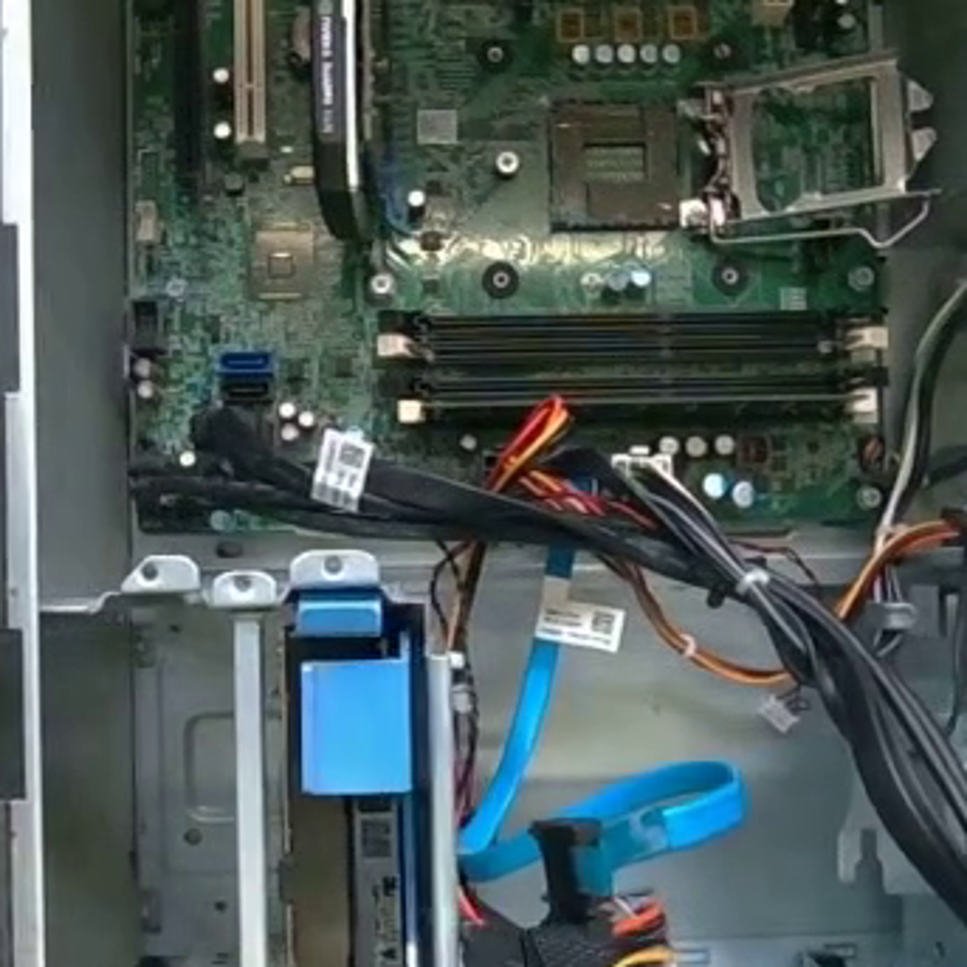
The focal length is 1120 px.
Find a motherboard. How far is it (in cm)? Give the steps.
Pixel: (494, 139)
Endpoints: (131, 194), (912, 194)
Span in the image = 912 - 131 = 781 px
Actual span: about 24.6 cm
Distance = focal length * actual span / span in the image = 1120 * 24.6 / 781 = 35.3 cm
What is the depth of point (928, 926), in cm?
34.7
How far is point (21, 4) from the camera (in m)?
0.212
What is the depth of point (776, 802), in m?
0.378
